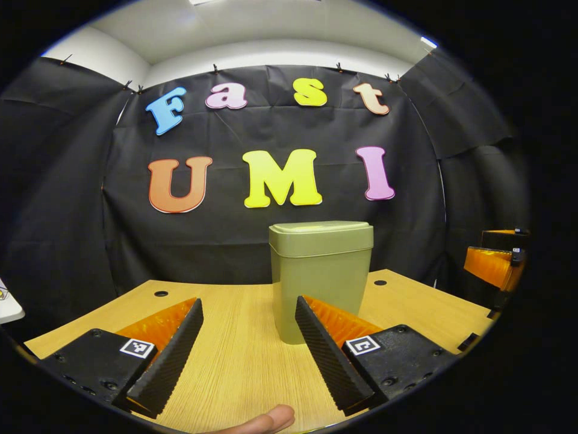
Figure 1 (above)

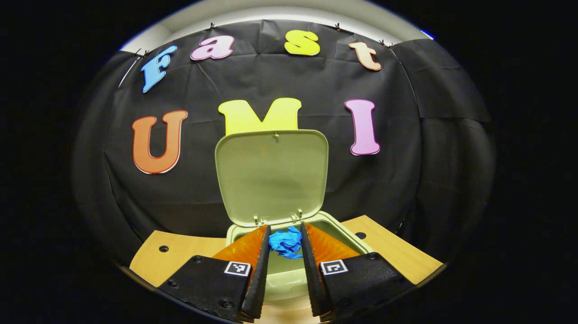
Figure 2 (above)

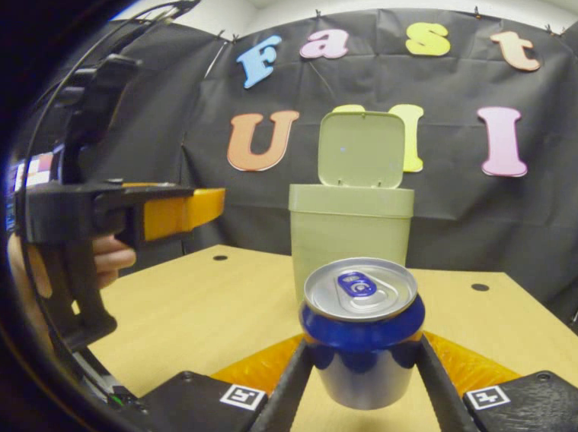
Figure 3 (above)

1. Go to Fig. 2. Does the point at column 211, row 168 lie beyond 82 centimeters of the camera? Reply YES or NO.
NO.
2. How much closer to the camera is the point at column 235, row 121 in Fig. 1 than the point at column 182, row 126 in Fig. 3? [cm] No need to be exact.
31
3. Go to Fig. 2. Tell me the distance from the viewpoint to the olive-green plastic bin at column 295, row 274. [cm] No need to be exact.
28
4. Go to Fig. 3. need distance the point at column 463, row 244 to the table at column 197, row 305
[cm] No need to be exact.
84
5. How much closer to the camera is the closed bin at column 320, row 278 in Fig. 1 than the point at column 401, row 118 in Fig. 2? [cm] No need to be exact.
25
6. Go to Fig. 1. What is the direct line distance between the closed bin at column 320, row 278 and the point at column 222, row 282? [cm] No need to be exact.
58
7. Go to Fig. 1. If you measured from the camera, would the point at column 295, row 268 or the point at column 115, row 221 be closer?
point at column 295, row 268
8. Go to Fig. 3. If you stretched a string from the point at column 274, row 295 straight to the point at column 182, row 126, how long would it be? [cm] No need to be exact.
104
